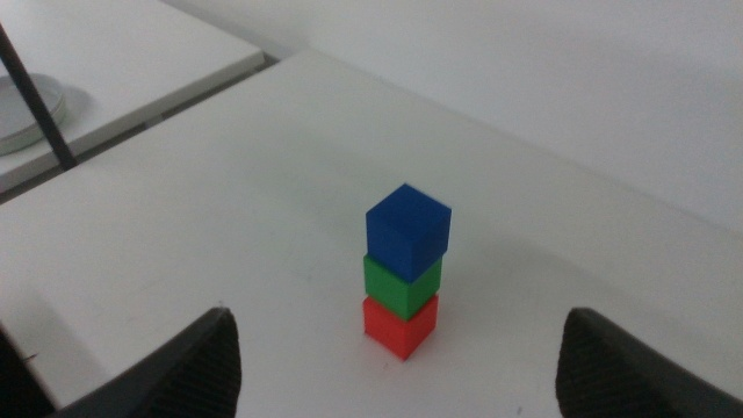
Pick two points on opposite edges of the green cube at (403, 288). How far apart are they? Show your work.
Actual size ≈ 6.3 cm
Opposite edges: (366, 286), (436, 290)
Size in pixels = √((436 − 366)² + (290 − 286)²) = 70 px
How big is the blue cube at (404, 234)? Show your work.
Actual size ≈ 6.7 cm
Opposite edges: (383, 264), (430, 198)
Size in pixels = √((430 − 383)² + (264 − 198)²) = 81 px
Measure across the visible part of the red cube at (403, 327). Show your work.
Actual size ≈ 6.7 cm
Opposite edges: (365, 329), (435, 326)
Size in pixels = √((435 − 365)² + (329 − 326)²) = 70 px
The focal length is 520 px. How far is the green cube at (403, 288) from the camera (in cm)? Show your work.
Depth = focal length × actual size / size in pixels = 520 × 6.3 / 70 = 46.8 cm
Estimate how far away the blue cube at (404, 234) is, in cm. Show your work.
Depth = focal length × actual size / size in pixels = 520 × 6.7 / 81 = 43.0 cm
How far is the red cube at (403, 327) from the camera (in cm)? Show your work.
Depth = focal length × actual size / size in pixels = 520 × 6.7 / 70 = 49.8 cm
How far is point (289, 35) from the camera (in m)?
0.952
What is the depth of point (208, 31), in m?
0.966
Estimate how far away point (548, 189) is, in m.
0.648
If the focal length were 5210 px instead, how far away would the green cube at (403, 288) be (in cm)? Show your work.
Depth = focal length × actual size / size in pixels = 5210 × 6.3 / 70 = 468.9 cm
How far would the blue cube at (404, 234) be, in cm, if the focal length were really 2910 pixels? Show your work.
Depth = focal length × actual size / size in pixels = 2910 × 6.7 / 81 = 240.7 cm
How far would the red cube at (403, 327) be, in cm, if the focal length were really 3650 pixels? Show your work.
Depth = focal length × actual size / size in pixels = 3650 × 6.7 / 70 = 349.4 cm
